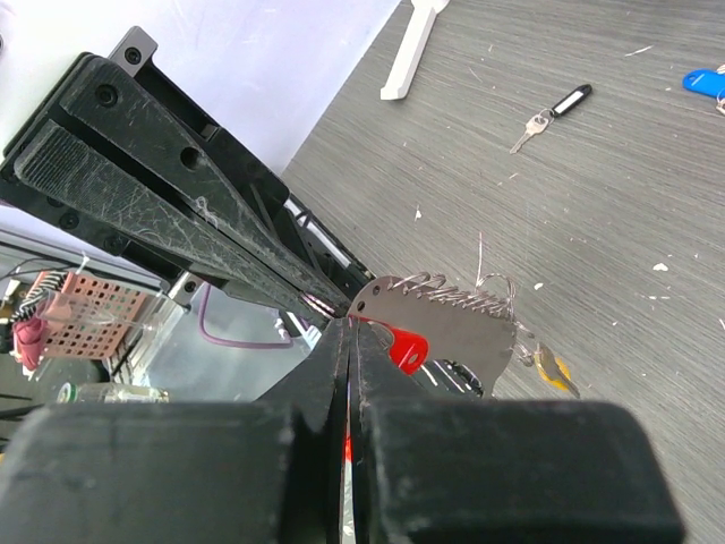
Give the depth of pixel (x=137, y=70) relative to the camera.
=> 0.167 meters
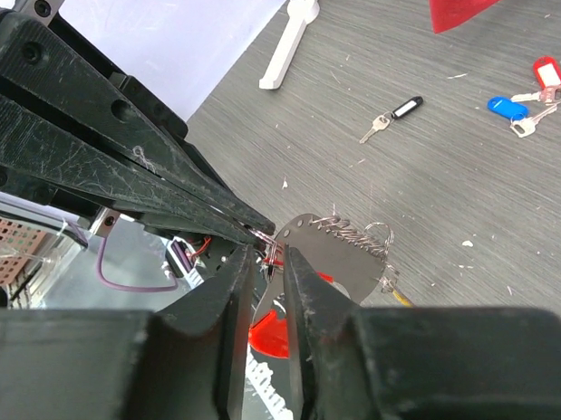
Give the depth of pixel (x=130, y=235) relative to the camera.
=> 0.734 meters
